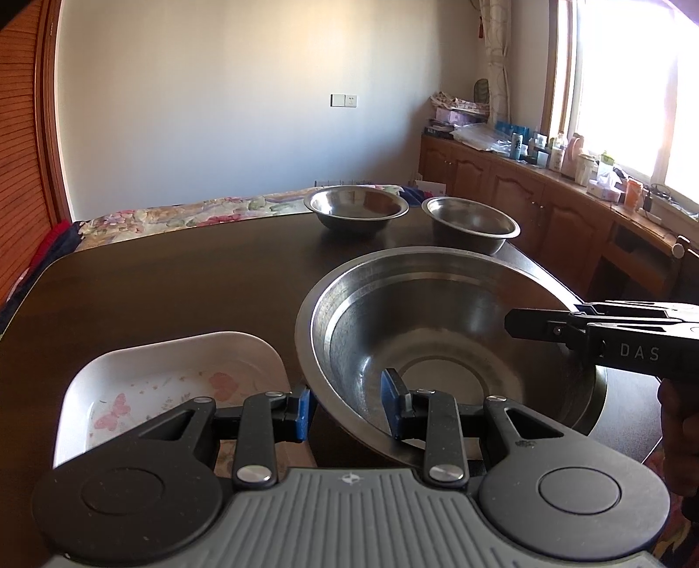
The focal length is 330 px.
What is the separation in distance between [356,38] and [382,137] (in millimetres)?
749

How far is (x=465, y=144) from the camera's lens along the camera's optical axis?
1.715 m

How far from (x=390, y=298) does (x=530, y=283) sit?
0.099m

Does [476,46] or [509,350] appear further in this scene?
[476,46]

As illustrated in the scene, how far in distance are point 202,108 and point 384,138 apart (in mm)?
1243

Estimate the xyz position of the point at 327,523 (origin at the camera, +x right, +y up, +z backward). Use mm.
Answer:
(-4, -38, -47)

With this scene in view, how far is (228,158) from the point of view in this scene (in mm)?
1834

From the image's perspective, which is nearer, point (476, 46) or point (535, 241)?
point (535, 241)

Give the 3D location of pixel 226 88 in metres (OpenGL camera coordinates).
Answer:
(-0.773, 1.315, -1.565)

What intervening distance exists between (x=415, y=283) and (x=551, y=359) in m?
0.106

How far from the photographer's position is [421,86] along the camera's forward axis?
1.894 m

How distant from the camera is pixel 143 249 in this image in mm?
367

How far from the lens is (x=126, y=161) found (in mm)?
1576

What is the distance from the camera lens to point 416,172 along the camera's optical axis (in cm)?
228.2

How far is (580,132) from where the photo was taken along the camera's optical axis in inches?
54.31

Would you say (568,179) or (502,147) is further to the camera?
(502,147)

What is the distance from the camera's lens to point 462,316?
22.2 centimetres

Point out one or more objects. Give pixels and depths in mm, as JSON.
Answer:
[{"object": "floral cover", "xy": [184, 209], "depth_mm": 1228}, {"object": "dark wooden table", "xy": [174, 289], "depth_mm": 299}, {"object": "large steel bowl", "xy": [458, 331], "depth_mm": 221}]
